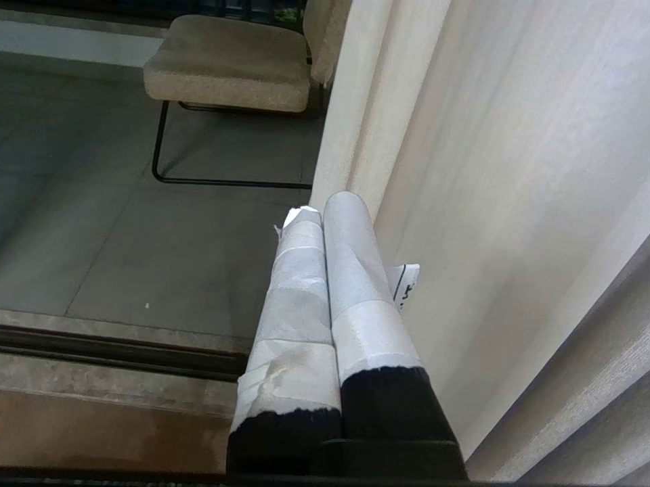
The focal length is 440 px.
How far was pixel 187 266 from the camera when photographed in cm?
128.7

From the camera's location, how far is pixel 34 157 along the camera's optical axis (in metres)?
1.539

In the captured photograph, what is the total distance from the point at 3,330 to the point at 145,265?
397 millimetres

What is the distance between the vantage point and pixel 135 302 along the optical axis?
3.858ft

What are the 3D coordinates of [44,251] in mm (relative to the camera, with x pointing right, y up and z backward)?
(-853, -24, -1245)

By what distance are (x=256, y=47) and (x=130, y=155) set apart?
626mm

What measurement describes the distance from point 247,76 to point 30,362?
100.2 centimetres

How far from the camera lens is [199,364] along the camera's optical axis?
1031 mm

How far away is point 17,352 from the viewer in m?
0.969

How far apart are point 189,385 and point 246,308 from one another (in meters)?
0.287

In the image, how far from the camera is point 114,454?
86.2 cm

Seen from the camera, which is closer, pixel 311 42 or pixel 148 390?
pixel 148 390

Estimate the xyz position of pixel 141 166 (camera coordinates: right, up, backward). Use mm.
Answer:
(-693, 291, -1585)

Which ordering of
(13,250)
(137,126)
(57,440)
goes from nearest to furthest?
(57,440) < (13,250) < (137,126)

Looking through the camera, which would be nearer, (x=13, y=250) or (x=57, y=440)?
(x=57, y=440)

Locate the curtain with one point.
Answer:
[502, 203]

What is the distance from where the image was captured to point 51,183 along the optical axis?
57.27 inches

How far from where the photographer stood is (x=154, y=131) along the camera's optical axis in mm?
1746
